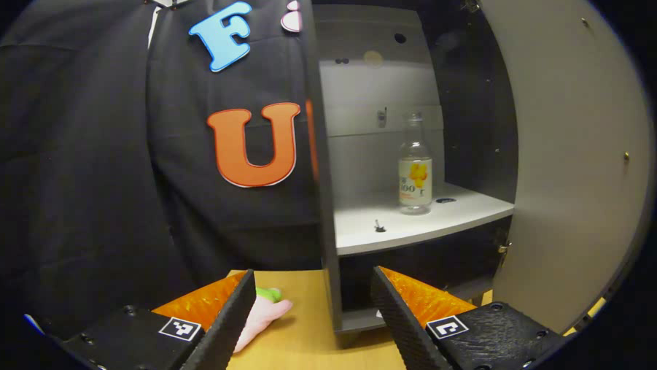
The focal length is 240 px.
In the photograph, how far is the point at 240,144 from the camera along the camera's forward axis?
66.9 cm

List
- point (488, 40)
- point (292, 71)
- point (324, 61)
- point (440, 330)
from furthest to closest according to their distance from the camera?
point (292, 71)
point (324, 61)
point (488, 40)
point (440, 330)

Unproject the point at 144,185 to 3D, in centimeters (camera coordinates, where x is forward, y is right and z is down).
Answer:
(58.2, -58.9, 1.3)

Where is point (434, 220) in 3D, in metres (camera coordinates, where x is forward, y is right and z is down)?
(0.337, 0.168, 0.065)

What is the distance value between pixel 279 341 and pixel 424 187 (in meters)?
0.47

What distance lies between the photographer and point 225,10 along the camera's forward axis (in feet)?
1.92

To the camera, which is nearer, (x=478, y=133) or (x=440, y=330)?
(x=440, y=330)

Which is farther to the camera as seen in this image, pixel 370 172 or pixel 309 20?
pixel 370 172

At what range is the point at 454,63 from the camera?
0.41 m

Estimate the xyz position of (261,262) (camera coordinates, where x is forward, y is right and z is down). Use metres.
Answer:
(0.773, -0.237, 0.318)

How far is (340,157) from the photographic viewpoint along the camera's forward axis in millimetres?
534

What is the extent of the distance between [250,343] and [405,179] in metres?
0.50

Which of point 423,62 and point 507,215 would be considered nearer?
point 507,215

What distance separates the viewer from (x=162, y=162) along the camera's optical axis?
64.3 centimetres

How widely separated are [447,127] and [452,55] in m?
0.20

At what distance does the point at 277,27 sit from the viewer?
0.63 meters

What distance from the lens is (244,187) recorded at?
27.46 inches

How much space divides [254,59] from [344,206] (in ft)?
2.00

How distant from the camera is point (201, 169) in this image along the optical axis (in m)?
0.67

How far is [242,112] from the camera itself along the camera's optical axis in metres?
0.65

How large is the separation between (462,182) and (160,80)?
100.8 centimetres

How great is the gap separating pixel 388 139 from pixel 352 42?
294 mm

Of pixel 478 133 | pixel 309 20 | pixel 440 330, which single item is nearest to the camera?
pixel 440 330
